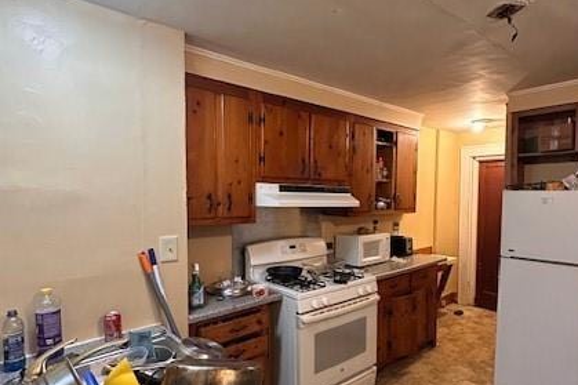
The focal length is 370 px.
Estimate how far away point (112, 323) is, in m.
1.73
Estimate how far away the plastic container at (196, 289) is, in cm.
219.1
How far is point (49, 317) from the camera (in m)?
1.56
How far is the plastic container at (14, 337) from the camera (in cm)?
146.3
